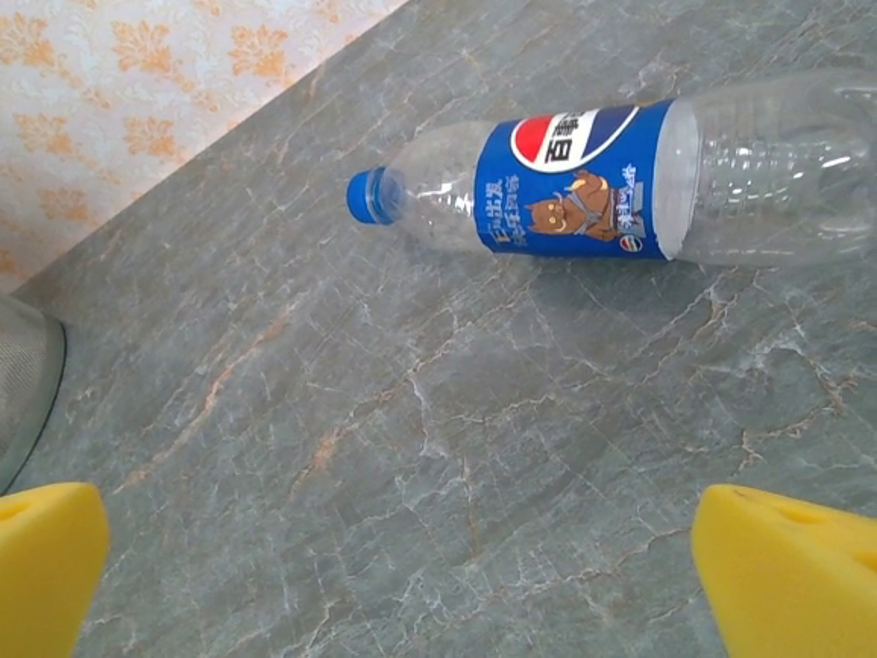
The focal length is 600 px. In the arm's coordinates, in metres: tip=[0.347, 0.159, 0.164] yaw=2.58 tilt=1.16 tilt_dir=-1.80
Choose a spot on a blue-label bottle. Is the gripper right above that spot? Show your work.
Blue-label bottle: pixel (574, 188)
Spot straight below the gripper: (666, 600)
Gap right in the picture ≈ 0.013 m (measured in the arm's xy plane; from this camera angle, the point appears left of the landing spot)
Gap up in the picture ≈ 0.135 m
Picture right, in the arm's axes = (cos(yaw), sin(yaw)) = (cos(2.58), sin(2.58)) = (-0.846, 0.533)
Picture up, in the arm's axes = (-sin(yaw), cos(yaw)) = (-0.533, -0.846)
Move = gap right × picture right + gap up × picture up = 0.013 × (-0.846, 0.533) + 0.135 × (-0.533, -0.846) = (-0.083, -0.107) m
New position = tip + move = (0.347, 0.159) + (-0.083, -0.107) = (0.264, 0.052) m
Length of the move = √((-0.083)² + (-0.107)²) = 0.135 m
Lined up (within 0.02 m)? 0.135 ≥ 0.02, so no
